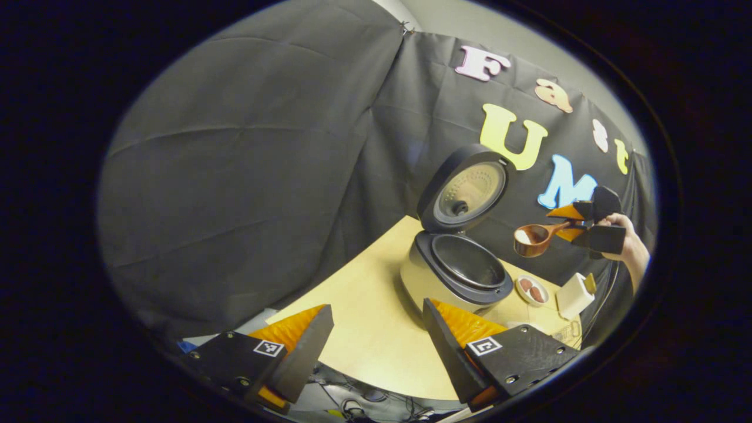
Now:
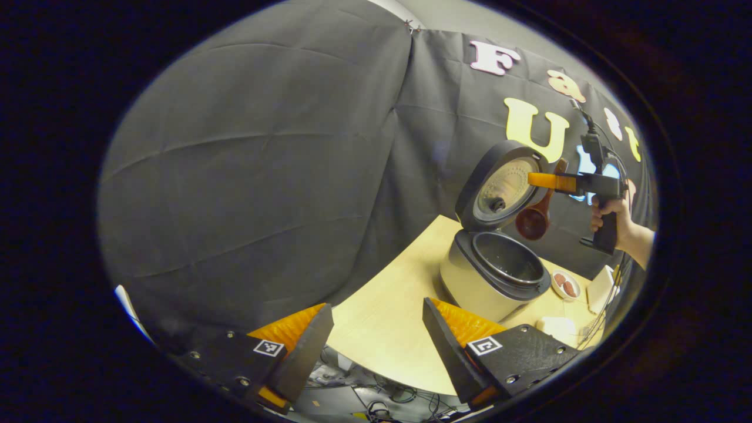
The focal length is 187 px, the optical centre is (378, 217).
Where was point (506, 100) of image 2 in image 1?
[485, 105]
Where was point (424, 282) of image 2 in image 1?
[385, 282]
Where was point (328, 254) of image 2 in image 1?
[293, 250]
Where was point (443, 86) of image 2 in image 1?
[422, 88]
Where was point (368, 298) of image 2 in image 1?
[326, 295]
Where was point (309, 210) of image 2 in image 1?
[275, 204]
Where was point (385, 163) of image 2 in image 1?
[355, 161]
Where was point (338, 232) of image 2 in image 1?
[303, 228]
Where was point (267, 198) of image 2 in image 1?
[234, 191]
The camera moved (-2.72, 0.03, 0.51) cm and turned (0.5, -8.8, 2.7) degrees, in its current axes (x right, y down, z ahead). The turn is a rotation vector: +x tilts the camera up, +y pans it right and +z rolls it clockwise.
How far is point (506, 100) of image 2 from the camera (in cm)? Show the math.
In image 1: (485, 105)
Lens distortion: too large to triangulate
Depth by eye: about 56.0 cm
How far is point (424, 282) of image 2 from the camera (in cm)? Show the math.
In image 1: (385, 282)
Lens distortion: too large to triangulate
Depth by eye: about 49.4 cm
